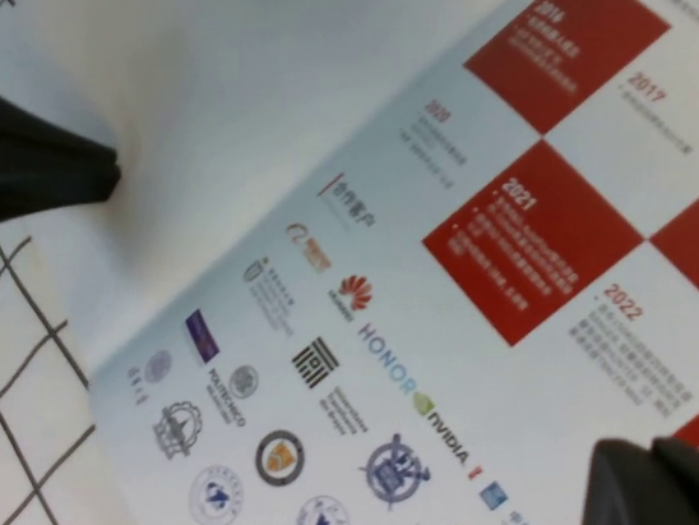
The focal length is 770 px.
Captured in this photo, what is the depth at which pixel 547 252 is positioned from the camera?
0.243 meters

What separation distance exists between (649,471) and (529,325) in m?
0.135

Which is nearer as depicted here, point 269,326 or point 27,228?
point 269,326

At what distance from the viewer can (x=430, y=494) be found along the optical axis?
0.761ft

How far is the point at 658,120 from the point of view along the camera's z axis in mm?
245

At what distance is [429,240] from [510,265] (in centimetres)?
3.0

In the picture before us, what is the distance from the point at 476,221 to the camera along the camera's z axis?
0.842ft

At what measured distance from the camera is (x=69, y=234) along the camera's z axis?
34.0 centimetres

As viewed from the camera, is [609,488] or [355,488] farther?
[355,488]

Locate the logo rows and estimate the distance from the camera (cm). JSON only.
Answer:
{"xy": [315, 388], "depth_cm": 26.0}

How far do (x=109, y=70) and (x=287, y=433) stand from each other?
206 millimetres

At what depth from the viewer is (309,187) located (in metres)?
0.296

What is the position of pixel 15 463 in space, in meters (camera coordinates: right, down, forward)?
(-0.134, 0.080, 0.309)

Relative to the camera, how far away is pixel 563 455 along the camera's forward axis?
0.221m

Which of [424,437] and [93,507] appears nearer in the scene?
[424,437]

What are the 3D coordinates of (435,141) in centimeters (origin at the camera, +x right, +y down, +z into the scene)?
(3.0, -4.3, 27.6)

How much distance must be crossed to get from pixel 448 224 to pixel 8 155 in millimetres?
162

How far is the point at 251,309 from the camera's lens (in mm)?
285
